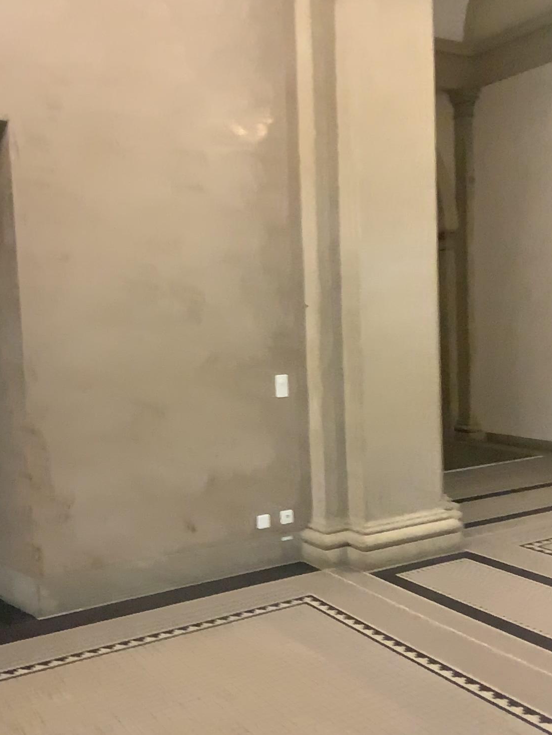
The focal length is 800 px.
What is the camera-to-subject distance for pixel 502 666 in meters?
3.56

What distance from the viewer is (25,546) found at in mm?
4435

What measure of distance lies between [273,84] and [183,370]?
73.3 inches

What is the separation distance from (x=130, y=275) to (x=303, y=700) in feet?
8.19

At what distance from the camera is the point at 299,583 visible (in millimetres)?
4716

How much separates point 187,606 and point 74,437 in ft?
3.71

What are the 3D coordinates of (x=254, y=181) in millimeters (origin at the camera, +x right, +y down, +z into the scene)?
(-133, -1149, 4943)

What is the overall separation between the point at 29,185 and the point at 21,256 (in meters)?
0.38

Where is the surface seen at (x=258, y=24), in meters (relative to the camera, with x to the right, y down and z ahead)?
(-0.11, -2.10, 4.89)

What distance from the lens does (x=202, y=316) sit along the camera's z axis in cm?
483

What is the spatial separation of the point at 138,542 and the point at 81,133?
2.36 m

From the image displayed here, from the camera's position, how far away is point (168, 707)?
3.24m

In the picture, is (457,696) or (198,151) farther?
(198,151)

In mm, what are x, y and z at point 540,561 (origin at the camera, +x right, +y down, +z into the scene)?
(1629, 1196, 4967)

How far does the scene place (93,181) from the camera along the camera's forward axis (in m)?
4.46

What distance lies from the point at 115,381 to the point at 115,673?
5.45 ft

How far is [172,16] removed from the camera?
4.64 meters

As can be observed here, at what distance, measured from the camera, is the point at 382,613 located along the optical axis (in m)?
4.20

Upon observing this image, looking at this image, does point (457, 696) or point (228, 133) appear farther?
point (228, 133)

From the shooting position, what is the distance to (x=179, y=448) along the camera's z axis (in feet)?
15.7
